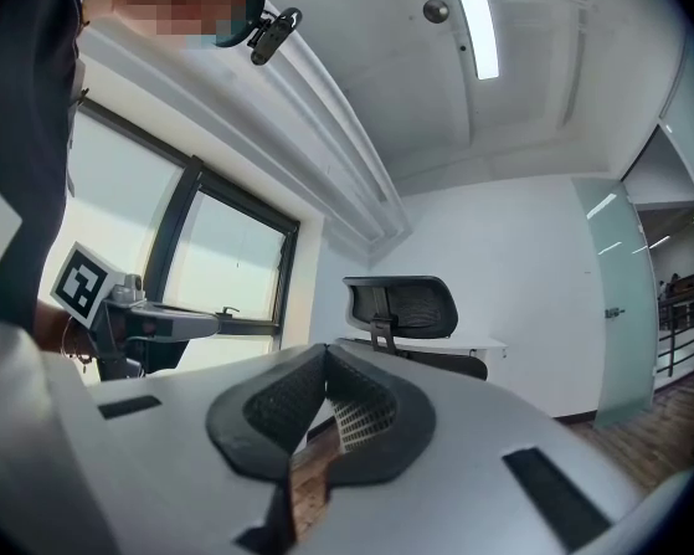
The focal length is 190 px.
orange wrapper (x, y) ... not in view
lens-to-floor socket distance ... can't see any floor socket
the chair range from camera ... 0.49 metres
